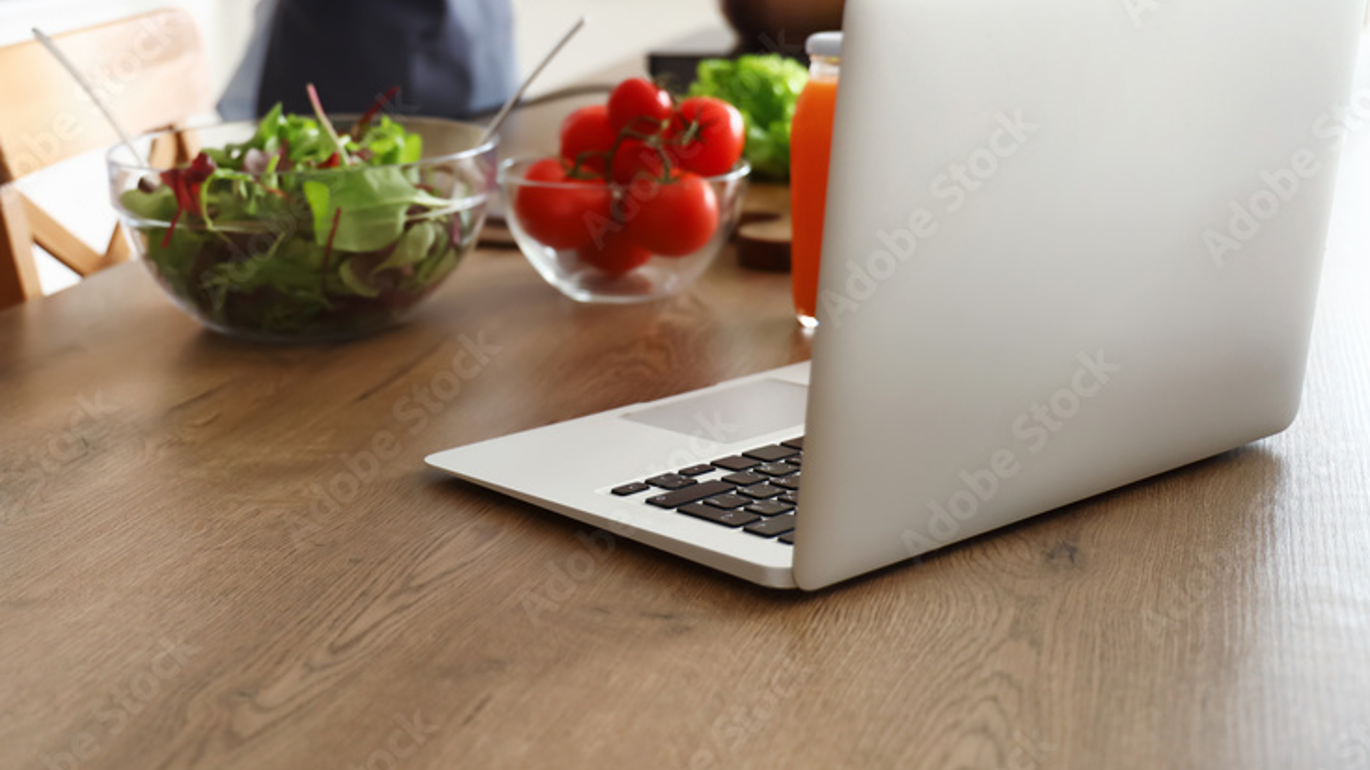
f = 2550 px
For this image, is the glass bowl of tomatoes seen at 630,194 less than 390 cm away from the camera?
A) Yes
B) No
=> A
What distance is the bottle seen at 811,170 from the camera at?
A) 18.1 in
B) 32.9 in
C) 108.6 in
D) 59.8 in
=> D
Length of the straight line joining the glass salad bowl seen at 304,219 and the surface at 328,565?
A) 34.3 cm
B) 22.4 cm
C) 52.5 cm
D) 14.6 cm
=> A
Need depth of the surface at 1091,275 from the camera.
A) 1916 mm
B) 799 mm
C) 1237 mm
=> C
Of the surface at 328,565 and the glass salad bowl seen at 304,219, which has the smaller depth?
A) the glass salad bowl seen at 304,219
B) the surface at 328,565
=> B
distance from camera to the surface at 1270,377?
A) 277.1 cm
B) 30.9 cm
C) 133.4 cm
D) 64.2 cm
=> C
